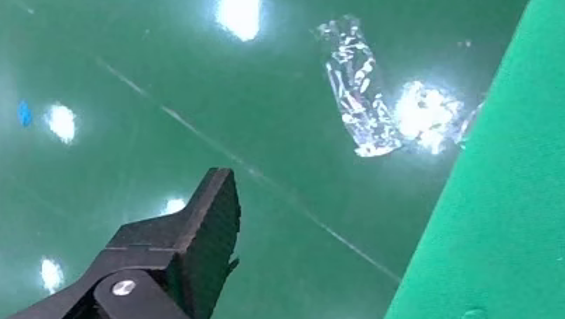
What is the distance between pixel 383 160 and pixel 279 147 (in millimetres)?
74

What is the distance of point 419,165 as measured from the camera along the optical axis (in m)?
0.299

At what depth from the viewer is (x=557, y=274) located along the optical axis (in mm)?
252

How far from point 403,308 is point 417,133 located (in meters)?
0.090

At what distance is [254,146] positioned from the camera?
379 mm

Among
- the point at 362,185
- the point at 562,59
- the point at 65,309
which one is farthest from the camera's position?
the point at 362,185

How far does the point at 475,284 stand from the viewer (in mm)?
279

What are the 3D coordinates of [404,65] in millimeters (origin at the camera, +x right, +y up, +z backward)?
(61, 47, -298)

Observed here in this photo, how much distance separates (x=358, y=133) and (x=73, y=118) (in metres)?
0.275

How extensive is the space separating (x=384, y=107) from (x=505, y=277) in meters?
0.104

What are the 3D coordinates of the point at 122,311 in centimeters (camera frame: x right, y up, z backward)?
(-2.6, -2.5, -10.6)

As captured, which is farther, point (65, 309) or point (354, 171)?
point (354, 171)

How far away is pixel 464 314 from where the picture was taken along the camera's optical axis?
0.931ft

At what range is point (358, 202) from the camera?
0.328 metres

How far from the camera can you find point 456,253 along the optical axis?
284 mm

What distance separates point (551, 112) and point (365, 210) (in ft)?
0.380

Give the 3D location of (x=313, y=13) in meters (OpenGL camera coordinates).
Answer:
(0.018, 0.080, -0.337)

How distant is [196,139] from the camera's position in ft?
1.360

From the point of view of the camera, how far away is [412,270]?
11.81 inches

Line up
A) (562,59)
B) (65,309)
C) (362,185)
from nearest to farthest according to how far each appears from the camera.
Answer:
1. (65,309)
2. (562,59)
3. (362,185)

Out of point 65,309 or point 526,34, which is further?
point 526,34

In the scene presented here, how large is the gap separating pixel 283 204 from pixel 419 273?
0.100 meters

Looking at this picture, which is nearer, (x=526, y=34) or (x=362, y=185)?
(x=526, y=34)
